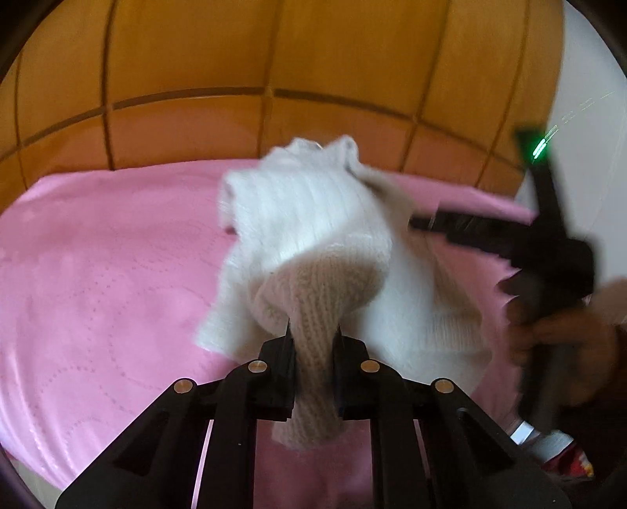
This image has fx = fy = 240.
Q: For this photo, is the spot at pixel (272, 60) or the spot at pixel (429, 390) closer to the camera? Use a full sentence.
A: Of the spot at pixel (272, 60) and the spot at pixel (429, 390), the camera is closer to the spot at pixel (429, 390).
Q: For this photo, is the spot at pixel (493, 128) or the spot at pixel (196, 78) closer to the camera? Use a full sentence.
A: Of the spot at pixel (493, 128) and the spot at pixel (196, 78), the camera is closer to the spot at pixel (196, 78).
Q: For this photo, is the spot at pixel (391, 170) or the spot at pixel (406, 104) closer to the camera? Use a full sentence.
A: Of the spot at pixel (391, 170) and the spot at pixel (406, 104), the camera is closer to the spot at pixel (406, 104).
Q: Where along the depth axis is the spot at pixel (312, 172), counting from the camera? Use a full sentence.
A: The camera depth at the spot at pixel (312, 172) is 0.214 m.
